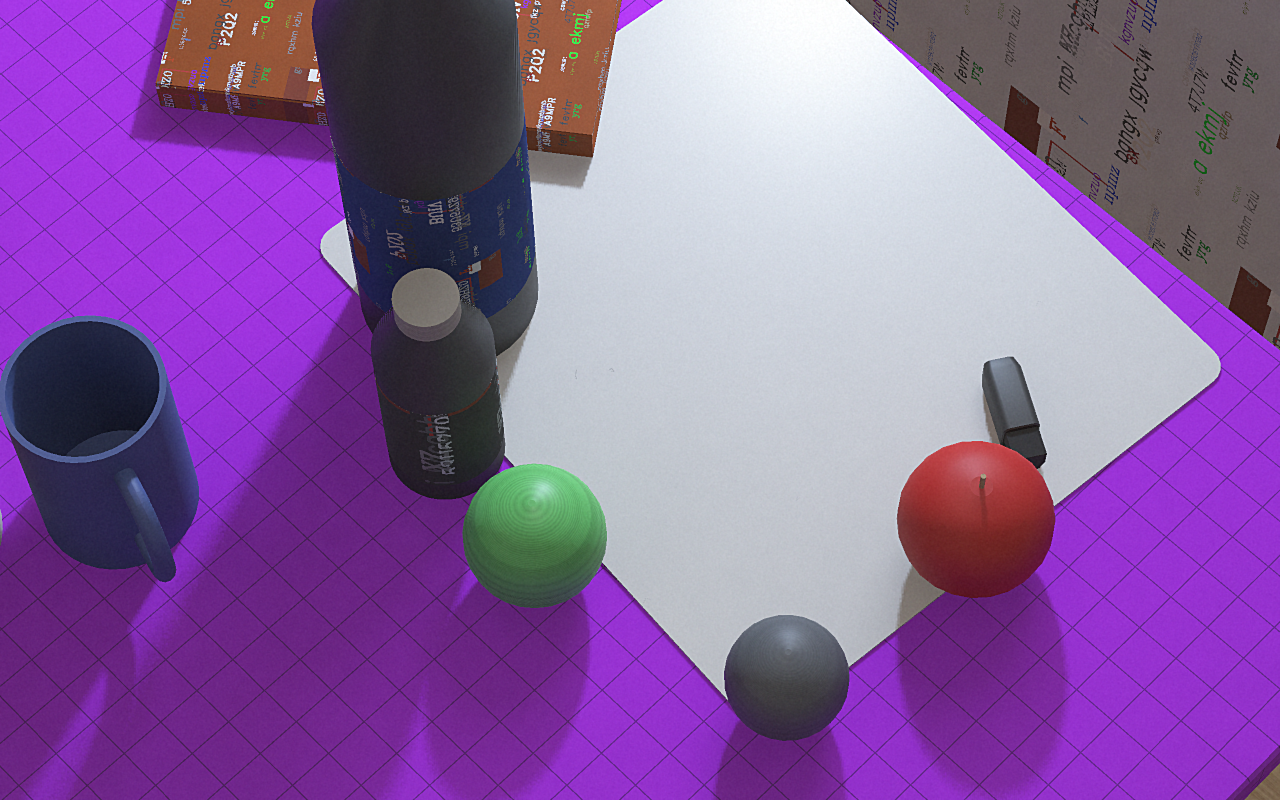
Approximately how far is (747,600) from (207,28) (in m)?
0.414

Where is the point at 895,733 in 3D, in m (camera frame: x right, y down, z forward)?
(0.117, 0.153, 1.472)

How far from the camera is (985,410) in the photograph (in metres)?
1.549

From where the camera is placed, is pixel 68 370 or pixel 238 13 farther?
pixel 238 13

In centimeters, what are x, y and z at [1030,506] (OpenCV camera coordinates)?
(17.7, 4.8, 145.7)

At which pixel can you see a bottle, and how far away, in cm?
[438,388], 143.9 cm

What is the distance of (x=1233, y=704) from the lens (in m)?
1.477

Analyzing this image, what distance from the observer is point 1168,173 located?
2156 mm

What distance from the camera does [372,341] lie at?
57.31 inches

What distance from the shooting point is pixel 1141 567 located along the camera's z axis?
59.46 inches

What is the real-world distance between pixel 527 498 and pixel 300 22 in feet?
1.062

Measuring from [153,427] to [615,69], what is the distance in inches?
13.67

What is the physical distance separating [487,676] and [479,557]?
6.2 cm

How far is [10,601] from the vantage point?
1509 mm

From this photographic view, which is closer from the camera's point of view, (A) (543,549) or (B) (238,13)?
(A) (543,549)

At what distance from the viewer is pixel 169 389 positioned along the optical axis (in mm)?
1449

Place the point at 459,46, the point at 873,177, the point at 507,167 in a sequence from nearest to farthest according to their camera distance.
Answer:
the point at 459,46
the point at 507,167
the point at 873,177

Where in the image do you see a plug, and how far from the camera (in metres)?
(1013, 409), 1.527 metres

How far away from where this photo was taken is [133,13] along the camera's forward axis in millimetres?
1669
